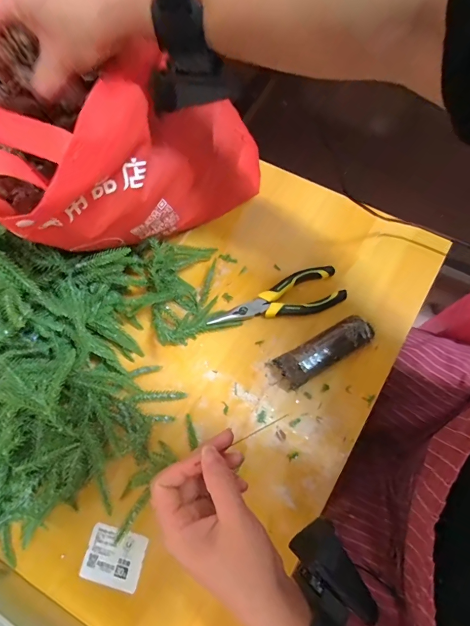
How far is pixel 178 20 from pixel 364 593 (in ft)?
1.411

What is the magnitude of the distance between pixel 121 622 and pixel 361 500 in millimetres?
279

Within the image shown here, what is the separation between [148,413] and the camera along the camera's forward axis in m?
0.399

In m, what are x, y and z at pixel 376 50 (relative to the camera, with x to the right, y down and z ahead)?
(0.101, -0.187, 0.260)

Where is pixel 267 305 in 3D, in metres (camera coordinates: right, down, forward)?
(0.037, -0.009, 0.425)

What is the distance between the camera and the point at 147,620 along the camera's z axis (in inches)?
13.90

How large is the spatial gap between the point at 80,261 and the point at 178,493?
0.260m

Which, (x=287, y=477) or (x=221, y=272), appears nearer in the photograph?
(x=287, y=477)

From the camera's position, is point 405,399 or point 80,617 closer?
point 80,617

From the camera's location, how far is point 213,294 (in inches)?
17.64

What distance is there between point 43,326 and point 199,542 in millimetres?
264

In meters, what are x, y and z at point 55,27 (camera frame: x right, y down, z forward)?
(-0.128, -0.204, 0.261)

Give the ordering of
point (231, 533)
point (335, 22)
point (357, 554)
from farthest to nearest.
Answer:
1. point (357, 554)
2. point (335, 22)
3. point (231, 533)

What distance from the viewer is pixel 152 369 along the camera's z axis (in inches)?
16.36

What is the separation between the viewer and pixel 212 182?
17.91 inches

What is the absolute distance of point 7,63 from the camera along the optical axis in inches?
11.32

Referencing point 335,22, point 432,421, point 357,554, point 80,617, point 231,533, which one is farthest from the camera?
point 432,421

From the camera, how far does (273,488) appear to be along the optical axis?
37.0 cm

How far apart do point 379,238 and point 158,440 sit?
0.354m

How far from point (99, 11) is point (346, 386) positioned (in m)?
0.391

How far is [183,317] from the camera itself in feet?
1.459

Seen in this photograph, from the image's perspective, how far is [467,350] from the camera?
0.474m

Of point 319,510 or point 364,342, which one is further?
point 364,342
